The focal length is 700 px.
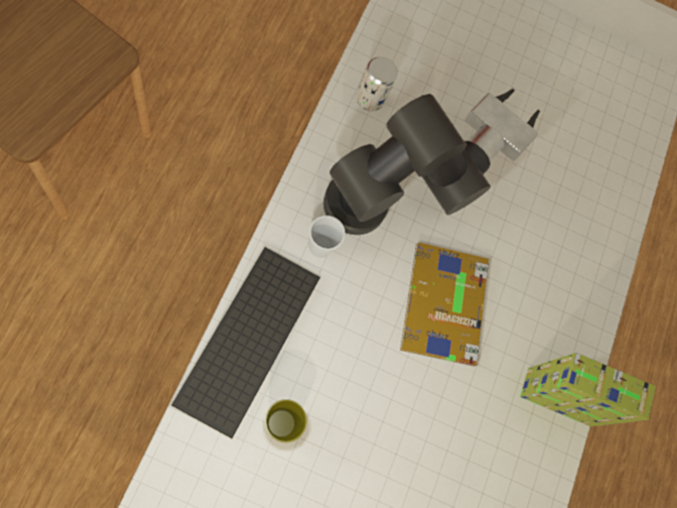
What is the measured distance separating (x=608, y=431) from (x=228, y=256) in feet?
4.498

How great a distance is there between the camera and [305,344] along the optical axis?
1.384 metres

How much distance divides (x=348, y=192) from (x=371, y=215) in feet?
0.235

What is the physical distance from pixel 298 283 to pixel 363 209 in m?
0.205

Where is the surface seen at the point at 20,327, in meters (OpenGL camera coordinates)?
(-0.949, -0.218, -2.086)

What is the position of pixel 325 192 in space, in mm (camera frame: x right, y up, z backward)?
(-26, 128, -1452)

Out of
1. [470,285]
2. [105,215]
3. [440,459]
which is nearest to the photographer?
[440,459]

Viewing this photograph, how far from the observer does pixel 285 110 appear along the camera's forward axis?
8.023 ft

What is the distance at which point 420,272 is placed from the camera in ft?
4.772

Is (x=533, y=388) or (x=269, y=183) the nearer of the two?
(x=533, y=388)

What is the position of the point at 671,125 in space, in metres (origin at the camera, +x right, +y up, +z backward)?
(0.801, 0.309, -1.690)

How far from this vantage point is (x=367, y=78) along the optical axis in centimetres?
146.1

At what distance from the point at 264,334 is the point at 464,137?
0.640 meters

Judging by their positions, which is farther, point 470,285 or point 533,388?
point 470,285

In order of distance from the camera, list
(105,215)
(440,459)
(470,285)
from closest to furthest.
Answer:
1. (440,459)
2. (470,285)
3. (105,215)

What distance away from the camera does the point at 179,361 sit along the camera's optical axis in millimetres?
2136

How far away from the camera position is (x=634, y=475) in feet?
7.472

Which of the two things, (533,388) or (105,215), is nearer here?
(533,388)

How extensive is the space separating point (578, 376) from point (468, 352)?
24.1 cm

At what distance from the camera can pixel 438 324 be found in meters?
1.429

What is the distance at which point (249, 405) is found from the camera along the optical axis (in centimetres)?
131.8

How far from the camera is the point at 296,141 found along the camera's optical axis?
2.418 m

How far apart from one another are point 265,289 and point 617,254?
2.582 ft
